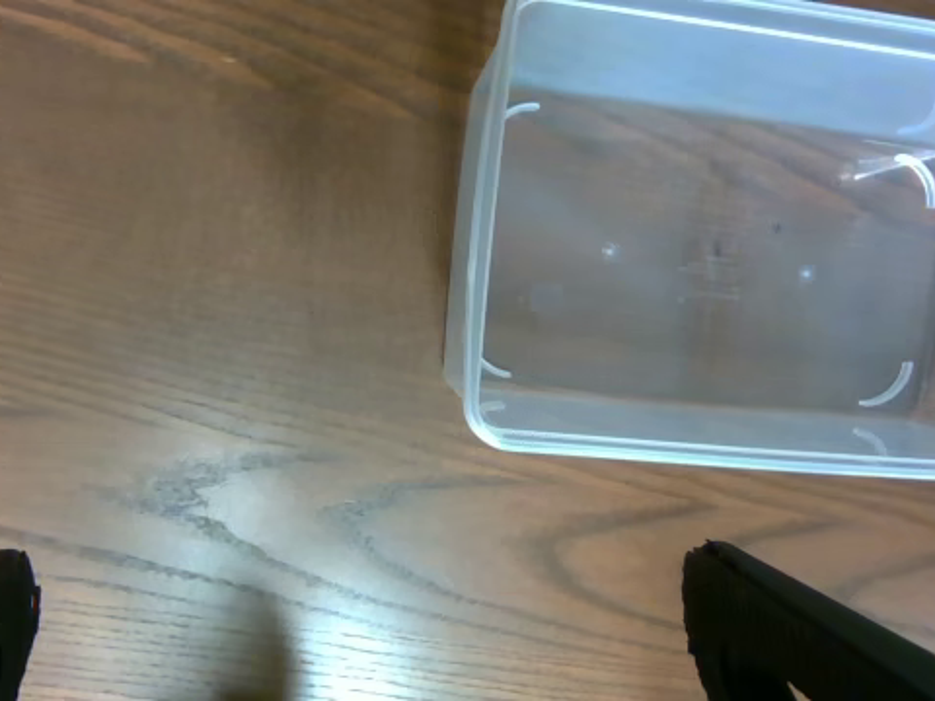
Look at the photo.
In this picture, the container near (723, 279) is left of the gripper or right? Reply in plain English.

Aligning the TCP with the container requires a shift to the right.

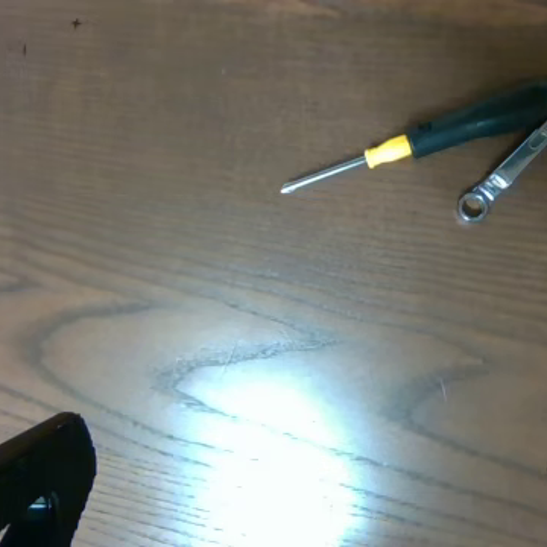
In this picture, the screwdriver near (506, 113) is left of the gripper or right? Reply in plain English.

Aligning the TCP with the screwdriver near (506, 113) requires a shift to the right.

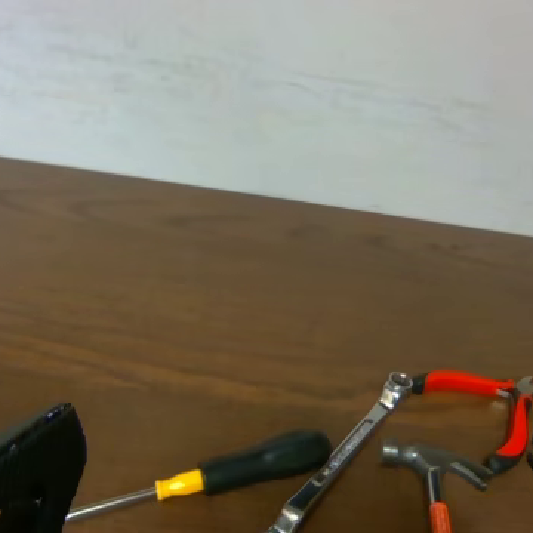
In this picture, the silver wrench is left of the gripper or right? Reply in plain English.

Aligning the TCP with the silver wrench requires a shift to the right.

